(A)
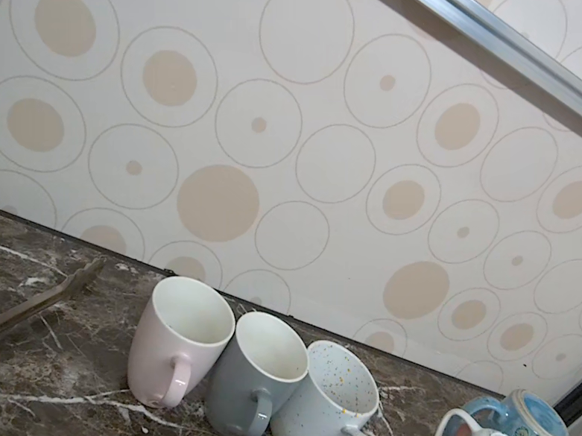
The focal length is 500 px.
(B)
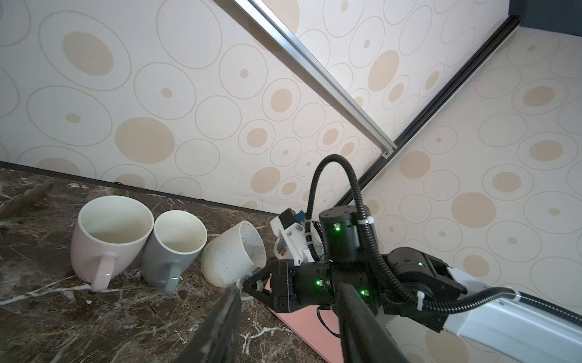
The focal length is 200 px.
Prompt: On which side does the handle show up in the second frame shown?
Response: left

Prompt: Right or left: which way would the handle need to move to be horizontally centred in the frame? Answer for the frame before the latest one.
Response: left

